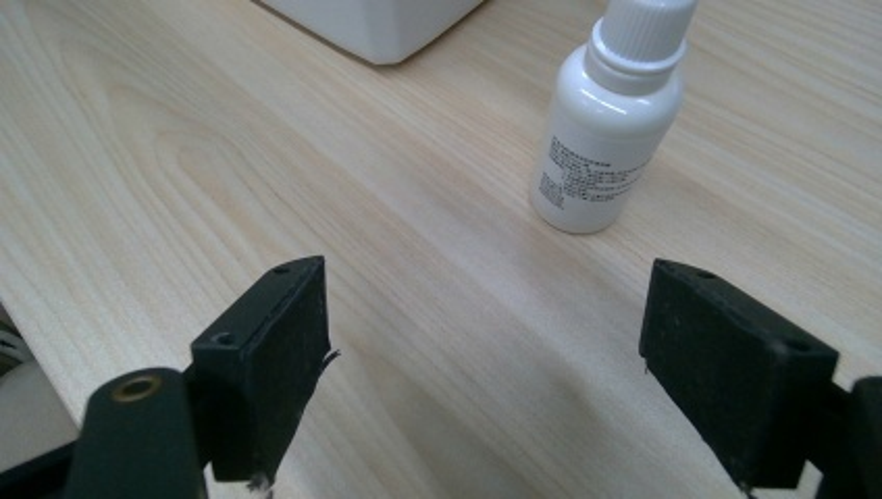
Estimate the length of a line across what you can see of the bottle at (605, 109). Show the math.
True size ≈ 2.7 cm
Opposite edges: (555, 97), (668, 125)
Size in pixels = sqrt((668 - 555)^2 + (125 - 97)^2) = 116 px
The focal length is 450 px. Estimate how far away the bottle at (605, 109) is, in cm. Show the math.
Depth = focal length * true size / size in pixels = 450 * 2.7 / 116 = 10.5 cm
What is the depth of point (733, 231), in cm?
14.8
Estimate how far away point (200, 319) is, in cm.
13.6
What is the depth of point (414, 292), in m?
0.14
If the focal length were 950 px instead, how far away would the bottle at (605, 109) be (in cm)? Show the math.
Depth = focal length * true size / size in pixels = 950 * 2.7 / 116 = 22.1 cm
